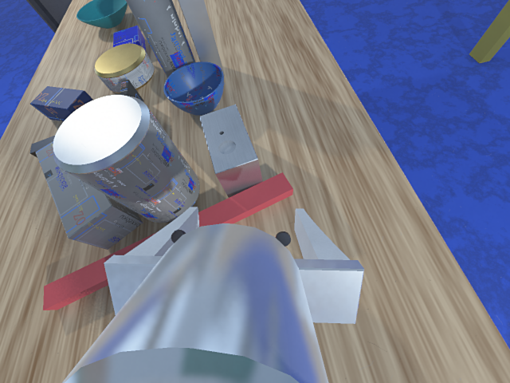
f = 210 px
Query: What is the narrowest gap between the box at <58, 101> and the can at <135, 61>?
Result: 3.3 cm
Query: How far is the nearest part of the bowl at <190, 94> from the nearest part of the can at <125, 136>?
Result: 7.2 cm
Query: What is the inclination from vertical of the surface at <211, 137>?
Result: 90 deg
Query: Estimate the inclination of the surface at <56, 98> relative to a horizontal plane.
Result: 0 deg
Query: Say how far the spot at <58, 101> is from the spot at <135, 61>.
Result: 12.5 cm
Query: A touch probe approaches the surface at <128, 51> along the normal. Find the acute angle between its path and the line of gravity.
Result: 0 deg
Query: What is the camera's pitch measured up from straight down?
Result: 28 deg
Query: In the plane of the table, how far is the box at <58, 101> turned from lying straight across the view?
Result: 17 deg
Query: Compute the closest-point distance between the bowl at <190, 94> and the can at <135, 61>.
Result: 7.7 cm
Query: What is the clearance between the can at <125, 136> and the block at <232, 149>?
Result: 2.7 cm
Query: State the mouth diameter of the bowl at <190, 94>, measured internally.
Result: 7.8 cm
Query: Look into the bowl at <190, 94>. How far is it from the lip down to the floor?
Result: 3.2 cm
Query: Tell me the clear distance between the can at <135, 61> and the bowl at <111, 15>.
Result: 13.7 cm
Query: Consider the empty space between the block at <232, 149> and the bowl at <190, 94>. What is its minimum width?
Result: 4.8 cm
